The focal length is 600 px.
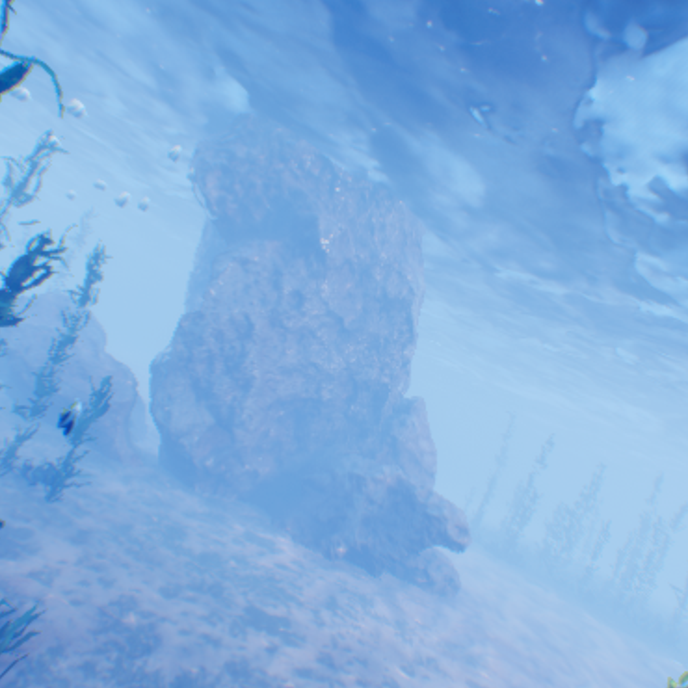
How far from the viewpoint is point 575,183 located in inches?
639

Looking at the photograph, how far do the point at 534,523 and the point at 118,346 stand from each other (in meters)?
54.0

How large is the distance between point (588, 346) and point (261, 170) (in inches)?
804

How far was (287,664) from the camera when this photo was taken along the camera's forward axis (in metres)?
10.6

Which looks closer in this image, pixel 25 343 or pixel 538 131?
pixel 538 131

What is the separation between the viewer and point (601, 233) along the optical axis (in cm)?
1840

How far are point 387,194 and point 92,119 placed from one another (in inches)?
745

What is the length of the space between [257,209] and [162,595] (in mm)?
14812

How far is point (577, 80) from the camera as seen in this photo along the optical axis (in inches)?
484

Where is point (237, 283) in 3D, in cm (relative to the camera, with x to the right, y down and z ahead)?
(-358, -204, 2059)

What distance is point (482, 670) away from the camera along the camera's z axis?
46.7ft

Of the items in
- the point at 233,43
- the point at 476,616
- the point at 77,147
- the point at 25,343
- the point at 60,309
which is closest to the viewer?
the point at 233,43

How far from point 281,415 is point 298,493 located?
2885mm

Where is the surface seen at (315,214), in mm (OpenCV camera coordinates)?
(-966, -4592, 21432)

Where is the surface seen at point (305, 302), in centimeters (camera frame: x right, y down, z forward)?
(-130, -147, 2144)

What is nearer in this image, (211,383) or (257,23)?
(257,23)

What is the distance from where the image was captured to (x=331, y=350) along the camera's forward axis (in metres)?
22.1

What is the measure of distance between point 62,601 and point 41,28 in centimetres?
2207

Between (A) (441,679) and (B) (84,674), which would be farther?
(A) (441,679)

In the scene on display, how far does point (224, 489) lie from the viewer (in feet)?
66.9

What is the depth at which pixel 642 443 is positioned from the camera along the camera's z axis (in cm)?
5792

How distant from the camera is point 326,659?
37.4ft

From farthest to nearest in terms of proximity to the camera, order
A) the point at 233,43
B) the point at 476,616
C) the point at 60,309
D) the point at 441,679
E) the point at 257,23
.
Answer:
1. the point at 60,309
2. the point at 476,616
3. the point at 233,43
4. the point at 257,23
5. the point at 441,679
